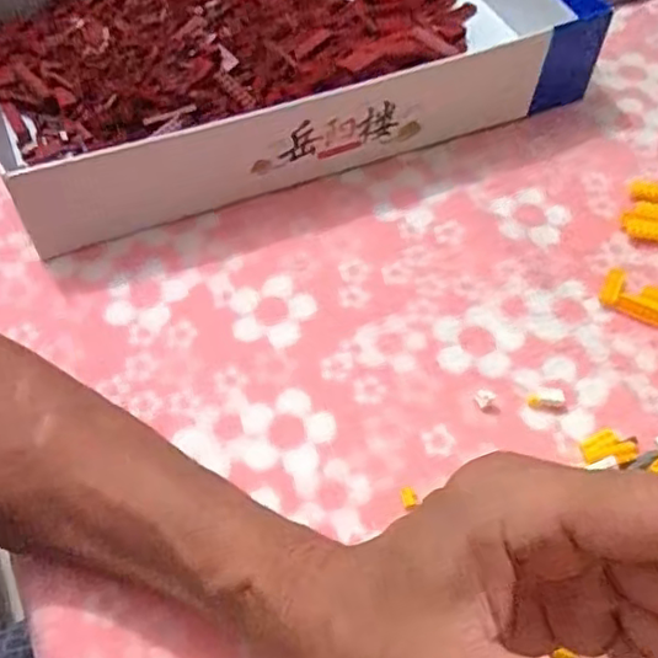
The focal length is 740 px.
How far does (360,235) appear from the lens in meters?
0.41

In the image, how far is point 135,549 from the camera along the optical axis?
0.24m

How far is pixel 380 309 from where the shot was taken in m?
0.38

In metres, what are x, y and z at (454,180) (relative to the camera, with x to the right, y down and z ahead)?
(0.073, -0.086, 0.441)

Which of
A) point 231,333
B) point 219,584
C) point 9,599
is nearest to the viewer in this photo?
point 219,584

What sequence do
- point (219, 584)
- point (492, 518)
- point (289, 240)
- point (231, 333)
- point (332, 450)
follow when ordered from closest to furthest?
point (492, 518), point (219, 584), point (332, 450), point (231, 333), point (289, 240)

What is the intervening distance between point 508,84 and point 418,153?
0.06 metres

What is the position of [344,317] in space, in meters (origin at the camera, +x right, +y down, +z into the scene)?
(0.008, -0.005, 0.375)

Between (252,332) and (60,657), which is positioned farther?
(252,332)

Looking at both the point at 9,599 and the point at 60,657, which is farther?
the point at 9,599

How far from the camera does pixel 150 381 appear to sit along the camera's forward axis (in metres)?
0.34

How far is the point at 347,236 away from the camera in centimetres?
40.9

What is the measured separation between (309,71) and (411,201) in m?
0.12

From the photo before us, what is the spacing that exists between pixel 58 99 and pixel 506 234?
277 millimetres

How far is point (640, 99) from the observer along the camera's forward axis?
495 mm

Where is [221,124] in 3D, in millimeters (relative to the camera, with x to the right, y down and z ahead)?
(-54, -102, 377)

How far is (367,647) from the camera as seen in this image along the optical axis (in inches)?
7.38

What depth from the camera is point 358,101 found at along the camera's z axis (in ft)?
1.32

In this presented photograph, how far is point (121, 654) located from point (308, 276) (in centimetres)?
20.5

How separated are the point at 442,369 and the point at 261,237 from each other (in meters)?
0.12

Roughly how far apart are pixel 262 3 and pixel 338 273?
0.22 m

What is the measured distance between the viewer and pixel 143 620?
0.908ft

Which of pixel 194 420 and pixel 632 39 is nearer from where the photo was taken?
pixel 194 420
